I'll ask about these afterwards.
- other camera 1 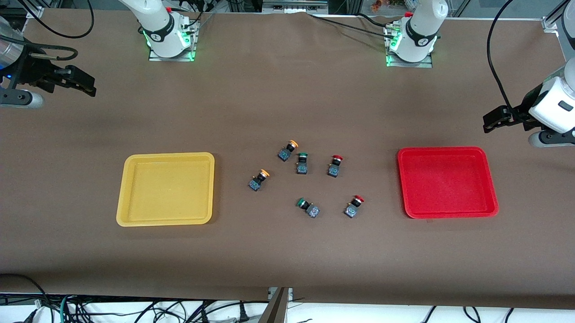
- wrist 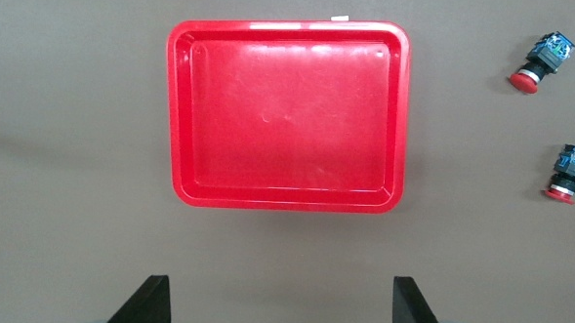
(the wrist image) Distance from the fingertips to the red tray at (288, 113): forty-three centimetres.
